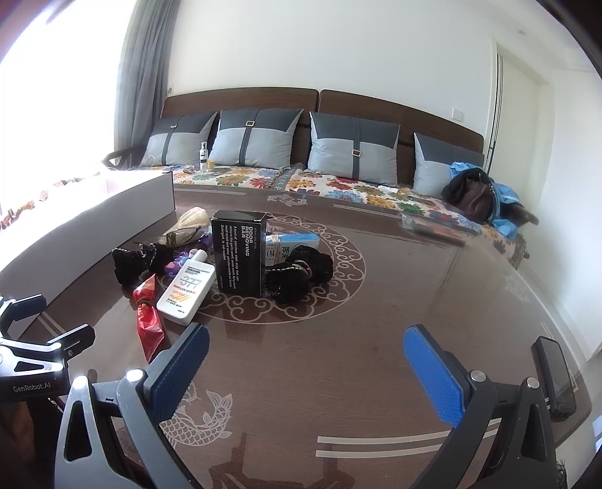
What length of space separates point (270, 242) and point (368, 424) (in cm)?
26.0

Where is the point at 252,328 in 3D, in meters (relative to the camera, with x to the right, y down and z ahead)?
(-0.058, 0.078, 0.244)

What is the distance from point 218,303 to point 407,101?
1.713 meters

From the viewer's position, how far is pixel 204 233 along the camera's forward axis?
0.344 meters

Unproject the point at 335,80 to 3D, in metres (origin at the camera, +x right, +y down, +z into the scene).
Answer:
(0.212, -1.220, 1.237)

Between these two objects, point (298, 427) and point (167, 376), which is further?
point (298, 427)

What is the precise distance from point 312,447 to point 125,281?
303mm

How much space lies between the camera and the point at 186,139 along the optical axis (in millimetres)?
1296

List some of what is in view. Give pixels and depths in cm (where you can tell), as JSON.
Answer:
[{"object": "sofa", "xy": [339, 188], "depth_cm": 105.7}, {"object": "dark wood counter", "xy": [395, 301], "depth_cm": 30.8}, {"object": "bright window", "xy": [57, 75]}, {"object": "grey curtain", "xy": [145, 75]}]

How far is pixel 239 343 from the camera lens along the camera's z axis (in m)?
0.224

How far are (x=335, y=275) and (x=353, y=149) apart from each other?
1.126m

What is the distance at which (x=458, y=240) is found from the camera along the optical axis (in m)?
0.537

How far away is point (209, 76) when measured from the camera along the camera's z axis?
1.279 metres

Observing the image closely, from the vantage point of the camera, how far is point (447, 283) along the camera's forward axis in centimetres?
35.8

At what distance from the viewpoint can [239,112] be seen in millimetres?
1272

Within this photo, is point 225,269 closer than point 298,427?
No

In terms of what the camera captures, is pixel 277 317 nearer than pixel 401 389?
No

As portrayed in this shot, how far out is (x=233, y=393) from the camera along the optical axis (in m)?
0.175
